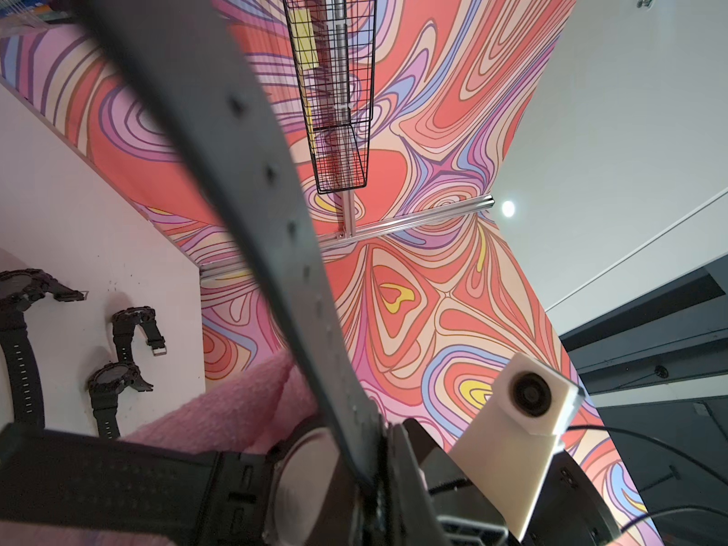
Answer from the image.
Find the depth of the spot at pixel 255,276.
Answer: The estimated depth of the spot at pixel 255,276 from the camera is 4.3 centimeters.
Relative to the spot at pixel 342,225, how far back does the spot at pixel 719,70 sit?
Answer: How much farther the spot at pixel 719,70 is than the spot at pixel 342,225 from the camera: 18.1 centimeters.
Answer this for the image: the spot at pixel 265,59 closer to the camera than the spot at pixel 446,408? (Y/N)
Answer: Y
How far into the scene is the spot at pixel 98,353, counting from the camera?
Answer: The spot at pixel 98,353 sits 44.6 centimeters from the camera.
What's the as-the-crow-flies distance from the spot at pixel 719,70 to the spot at pixel 265,59?
Answer: The Euclidean distance from the spot at pixel 719,70 to the spot at pixel 265,59 measures 169.8 centimeters.
